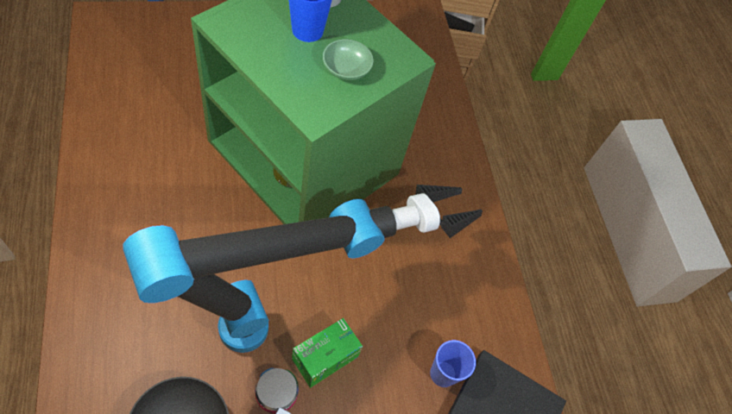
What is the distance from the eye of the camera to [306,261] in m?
1.406

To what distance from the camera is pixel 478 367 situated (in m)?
1.295

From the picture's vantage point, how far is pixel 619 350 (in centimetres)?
227.8

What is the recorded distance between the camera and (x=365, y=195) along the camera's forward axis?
1.495 metres

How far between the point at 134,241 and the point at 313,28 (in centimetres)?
52.4

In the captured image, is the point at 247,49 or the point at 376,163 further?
the point at 376,163

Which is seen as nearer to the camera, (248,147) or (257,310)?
(257,310)

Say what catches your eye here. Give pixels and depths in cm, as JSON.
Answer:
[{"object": "bowl", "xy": [347, 59], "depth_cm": 118.4}, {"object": "cup", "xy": [452, 363], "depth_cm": 132.0}, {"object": "can", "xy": [276, 390], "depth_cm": 122.4}, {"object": "box", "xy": [326, 352], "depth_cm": 123.2}]

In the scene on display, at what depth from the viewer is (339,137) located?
3.775ft

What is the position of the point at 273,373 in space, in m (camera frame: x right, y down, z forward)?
(-0.183, 0.329, 1.239)

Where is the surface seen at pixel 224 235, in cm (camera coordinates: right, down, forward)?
(-22.1, 4.4, 97.8)

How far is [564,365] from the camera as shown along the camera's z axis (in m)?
2.221

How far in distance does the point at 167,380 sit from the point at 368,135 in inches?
23.81

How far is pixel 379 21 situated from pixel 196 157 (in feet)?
1.830

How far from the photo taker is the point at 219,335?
1.272m

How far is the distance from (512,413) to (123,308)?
81.9cm

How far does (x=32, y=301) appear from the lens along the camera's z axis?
207.8 centimetres

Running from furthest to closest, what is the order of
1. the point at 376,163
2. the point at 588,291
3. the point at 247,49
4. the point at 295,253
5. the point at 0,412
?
the point at 588,291 > the point at 0,412 > the point at 376,163 > the point at 247,49 > the point at 295,253
